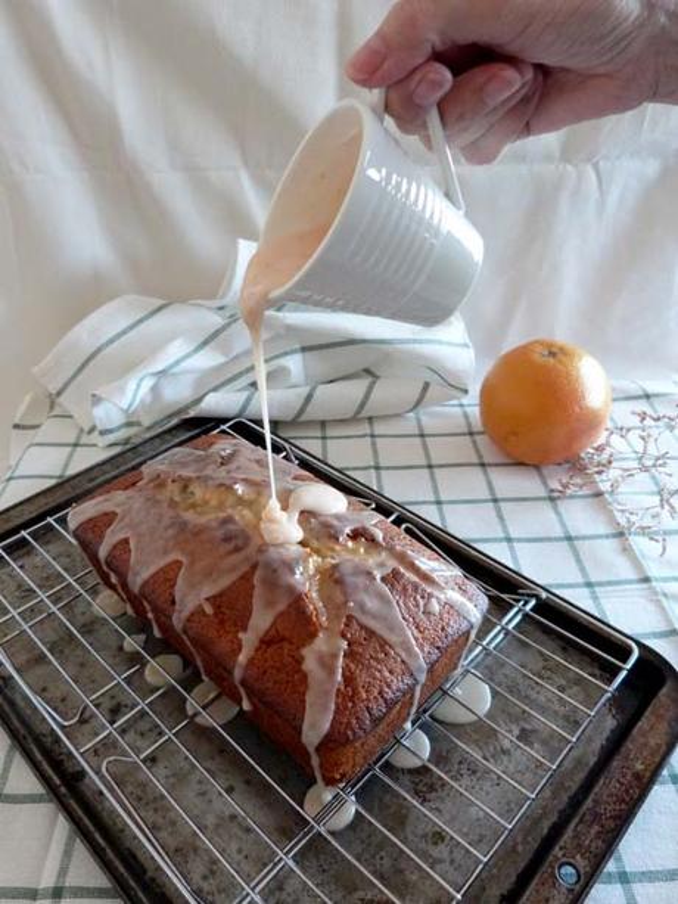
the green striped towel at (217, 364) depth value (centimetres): 69.5
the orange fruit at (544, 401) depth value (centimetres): 64.5
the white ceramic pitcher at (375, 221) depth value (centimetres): 43.1
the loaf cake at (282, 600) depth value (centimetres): 46.4
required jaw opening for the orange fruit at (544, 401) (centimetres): 8.4
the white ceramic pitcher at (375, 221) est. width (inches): 3.9
